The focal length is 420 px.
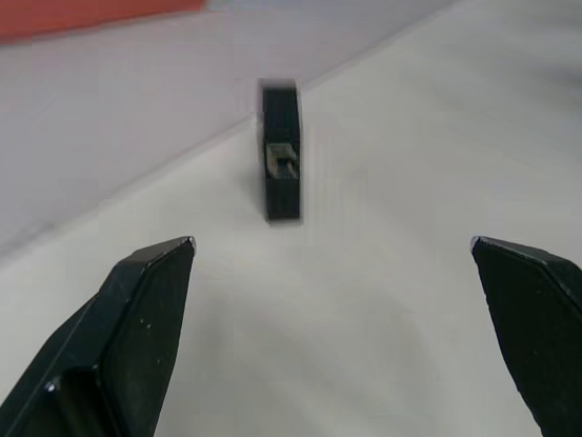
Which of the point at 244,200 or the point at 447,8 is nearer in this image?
the point at 244,200

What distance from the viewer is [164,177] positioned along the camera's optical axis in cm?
23.3

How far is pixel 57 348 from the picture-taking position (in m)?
0.062

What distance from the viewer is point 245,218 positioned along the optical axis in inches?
8.14

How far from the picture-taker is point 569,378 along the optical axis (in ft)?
0.217

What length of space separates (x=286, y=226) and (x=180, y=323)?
0.114 meters

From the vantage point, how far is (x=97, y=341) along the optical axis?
6.1 centimetres

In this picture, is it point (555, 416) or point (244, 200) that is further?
point (244, 200)

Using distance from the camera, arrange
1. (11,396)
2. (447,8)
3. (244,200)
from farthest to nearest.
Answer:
(447,8) → (244,200) → (11,396)

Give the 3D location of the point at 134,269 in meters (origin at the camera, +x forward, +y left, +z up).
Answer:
(0.075, 0.028, -0.009)

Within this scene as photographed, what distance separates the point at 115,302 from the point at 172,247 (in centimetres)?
2.4

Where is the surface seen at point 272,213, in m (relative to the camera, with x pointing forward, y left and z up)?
(0.198, 0.009, 0.002)

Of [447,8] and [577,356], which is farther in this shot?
[447,8]

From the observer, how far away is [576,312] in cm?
6.5

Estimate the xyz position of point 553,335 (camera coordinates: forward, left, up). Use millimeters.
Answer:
(71, -46, -21)

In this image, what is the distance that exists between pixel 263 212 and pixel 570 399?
0.159 meters

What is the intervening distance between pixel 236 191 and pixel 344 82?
126 millimetres

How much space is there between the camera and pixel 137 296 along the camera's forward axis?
0.069m

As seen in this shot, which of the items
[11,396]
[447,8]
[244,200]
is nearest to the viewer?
[11,396]

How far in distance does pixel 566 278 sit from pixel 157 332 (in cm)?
7.4

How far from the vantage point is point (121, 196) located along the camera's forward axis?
22.5 centimetres

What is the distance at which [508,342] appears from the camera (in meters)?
0.086

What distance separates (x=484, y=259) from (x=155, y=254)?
7.6cm
